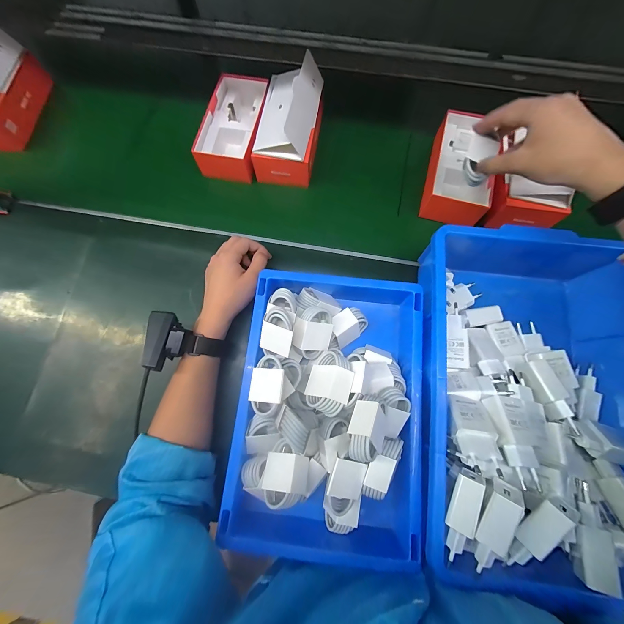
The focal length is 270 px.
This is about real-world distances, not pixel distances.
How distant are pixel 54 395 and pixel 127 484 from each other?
209 millimetres

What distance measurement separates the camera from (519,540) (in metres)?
0.244

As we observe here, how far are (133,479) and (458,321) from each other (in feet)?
1.327

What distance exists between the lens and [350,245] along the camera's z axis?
1.888 ft

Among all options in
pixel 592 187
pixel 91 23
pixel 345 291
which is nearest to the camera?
pixel 592 187

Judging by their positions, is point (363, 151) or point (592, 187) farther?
point (363, 151)

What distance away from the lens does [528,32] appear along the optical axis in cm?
80.6

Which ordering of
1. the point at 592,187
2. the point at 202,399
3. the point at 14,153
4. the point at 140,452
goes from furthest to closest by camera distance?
the point at 14,153 → the point at 202,399 → the point at 140,452 → the point at 592,187

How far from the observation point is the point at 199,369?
33.8cm

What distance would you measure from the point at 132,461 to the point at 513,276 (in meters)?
0.543

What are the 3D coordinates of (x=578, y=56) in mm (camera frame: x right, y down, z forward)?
(743, -714, 749)

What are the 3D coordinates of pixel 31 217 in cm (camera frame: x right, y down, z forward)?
(-49.4, -16.7, 47.2)

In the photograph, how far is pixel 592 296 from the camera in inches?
14.02

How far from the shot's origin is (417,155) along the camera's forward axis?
1.630 ft

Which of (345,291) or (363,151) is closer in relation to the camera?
(345,291)

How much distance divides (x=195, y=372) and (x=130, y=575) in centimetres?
18.2

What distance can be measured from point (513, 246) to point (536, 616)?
13.69 inches

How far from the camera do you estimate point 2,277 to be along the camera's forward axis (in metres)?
0.420

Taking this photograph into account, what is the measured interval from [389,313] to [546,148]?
0.776ft

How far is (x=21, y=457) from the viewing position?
14.75 inches

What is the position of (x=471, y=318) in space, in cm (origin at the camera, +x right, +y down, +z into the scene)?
(21.1, 0.9, 35.6)

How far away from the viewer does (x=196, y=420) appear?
1.107 feet
